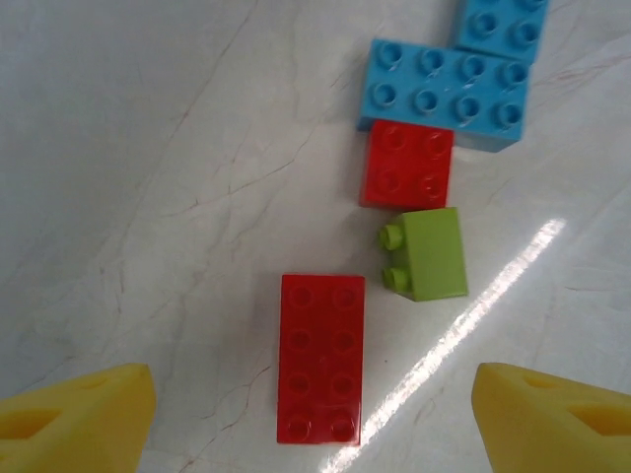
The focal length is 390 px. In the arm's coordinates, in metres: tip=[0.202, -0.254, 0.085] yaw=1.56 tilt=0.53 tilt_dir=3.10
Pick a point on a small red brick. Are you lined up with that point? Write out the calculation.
Small red brick: at (407, 165)
Where the gripper would land: (309, 342)
Error right in the picture ≈ 0.038 m
Error up in the picture ≈ 0.066 m
Picture right, in the arm's axes = (cos(yaw), sin(yaw)) = (cos(1.56), sin(1.56)) = (0.011, 1.000)
Picture up, in the arm's axes = (-sin(yaw), cos(yaw)) = (-1.000, 0.011)
Move = error right × picture right + error up × picture up = 0.038 × (0.011, 1.000) + 0.066 × (-1.000, 0.011) = (-0.066, 0.039) m
Goal = tip + move = (0.202, -0.254) + (-0.066, 0.039) = (0.136, -0.215) m
Distance to move = √((-0.066)² + 0.039²) = 0.077 m
Lined up (within 0.02 m)? 0.077 ≥ 0.02, so no
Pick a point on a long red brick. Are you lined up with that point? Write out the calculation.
Long red brick: at (321, 359)
Where the gripper would land: (309, 342)
Error right in the picture ≈ 0.004 m
Error up in the picture ≈ -0.006 m
Picture right, in the arm's axes = (cos(yaw), sin(yaw)) = (cos(1.56), sin(1.56)) = (0.011, 1.000)
Picture up, in the arm's axes = (-sin(yaw), cos(yaw)) = (-1.000, 0.011)
Move = error right × picture right + error up × picture up = 0.004 × (0.011, 1.000) + (-0.006) × (-1.000, 0.011) = (0.006, 0.004) m
Goal = tip + move = (0.202, -0.254) + (0.006, 0.004) = (0.208, -0.250) m
Distance to move = √(0.006² + 0.004²) = 0.007 m
Lined up (within 0.02 m)? 0.007 < 0.02, so yes
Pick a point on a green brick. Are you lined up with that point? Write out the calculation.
Green brick: at (430, 253)
Where the gripper would land: (309, 342)
Error right in the picture ≈ 0.042 m
Error up in the picture ≈ 0.032 m
Picture right, in the arm's axes = (cos(yaw), sin(yaw)) = (cos(1.56), sin(1.56)) = (0.011, 1.000)
Picture up, in the arm's axes = (-sin(yaw), cos(yaw)) = (-1.000, 0.011)
Move = error right × picture right + error up × picture up = 0.042 × (0.011, 1.000) + 0.032 × (-1.000, 0.011) = (-0.032, 0.042) m
Goal = tip + move = (0.202, -0.254) + (-0.032, 0.042) = (0.170, -0.212) m
Distance to move = √((-0.032)² + 0.042²) = 0.053 m
Lined up (within 0.02 m)? 0.053 ≥ 0.02, so no
